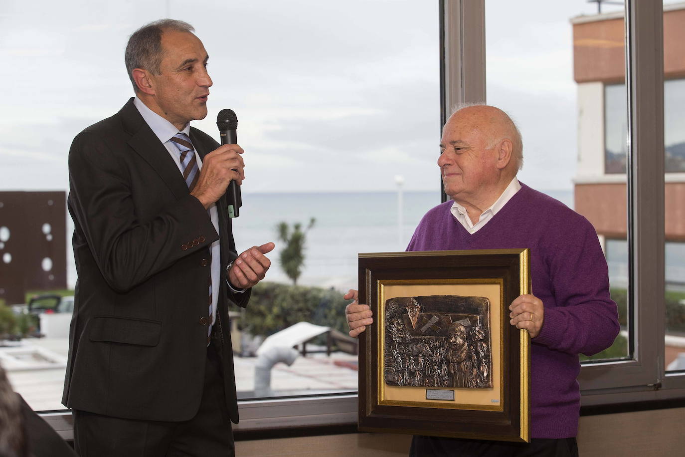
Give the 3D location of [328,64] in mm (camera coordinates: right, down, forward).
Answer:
(-119, -1372, 5602)

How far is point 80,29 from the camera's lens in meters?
3.01

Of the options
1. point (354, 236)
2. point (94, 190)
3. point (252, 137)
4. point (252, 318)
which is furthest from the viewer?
point (354, 236)

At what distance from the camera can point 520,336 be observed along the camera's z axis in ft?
5.85

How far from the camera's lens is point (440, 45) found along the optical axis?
2875mm

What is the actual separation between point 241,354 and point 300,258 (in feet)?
9.70

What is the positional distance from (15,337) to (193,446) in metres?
1.34

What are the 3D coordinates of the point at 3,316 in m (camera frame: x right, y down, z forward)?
(-1.44, 0.37, 2.86)

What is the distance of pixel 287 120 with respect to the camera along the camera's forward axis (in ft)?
22.2

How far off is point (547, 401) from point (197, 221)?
110 cm

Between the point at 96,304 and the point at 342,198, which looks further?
the point at 342,198

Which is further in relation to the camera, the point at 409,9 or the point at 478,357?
the point at 409,9

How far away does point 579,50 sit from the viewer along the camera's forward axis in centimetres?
337

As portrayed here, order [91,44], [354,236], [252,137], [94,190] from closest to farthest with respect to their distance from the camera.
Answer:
[94,190] < [91,44] < [252,137] < [354,236]

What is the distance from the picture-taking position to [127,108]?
192 centimetres

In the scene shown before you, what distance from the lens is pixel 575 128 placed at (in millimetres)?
3520

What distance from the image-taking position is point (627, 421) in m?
3.00

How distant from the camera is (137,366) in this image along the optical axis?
1.77 metres

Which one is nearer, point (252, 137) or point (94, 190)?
point (94, 190)

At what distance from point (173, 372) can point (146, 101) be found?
786 millimetres

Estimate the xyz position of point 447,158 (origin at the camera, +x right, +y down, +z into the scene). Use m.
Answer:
(0.32, -0.21, 2.04)

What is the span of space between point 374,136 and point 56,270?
4630mm

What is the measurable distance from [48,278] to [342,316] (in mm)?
4796
